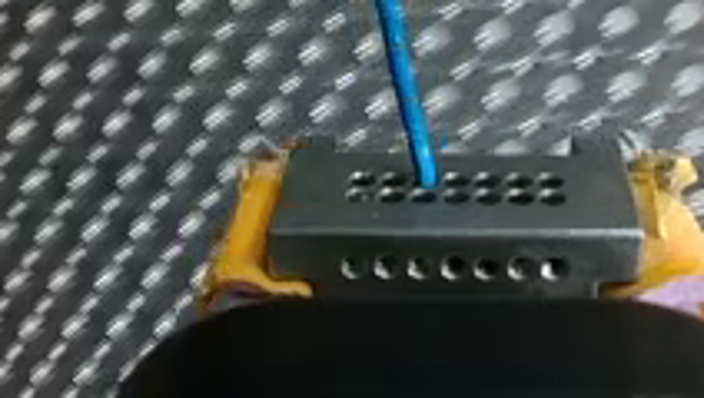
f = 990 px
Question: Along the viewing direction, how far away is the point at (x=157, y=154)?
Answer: 36.6 cm

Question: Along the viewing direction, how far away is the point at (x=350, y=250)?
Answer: 11.3 cm

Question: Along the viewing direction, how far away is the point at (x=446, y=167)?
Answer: 12.1 cm

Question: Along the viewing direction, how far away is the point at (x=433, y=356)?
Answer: 8.1 cm

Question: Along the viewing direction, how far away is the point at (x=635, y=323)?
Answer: 8.3 cm

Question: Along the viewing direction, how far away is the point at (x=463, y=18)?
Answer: 31.2 cm

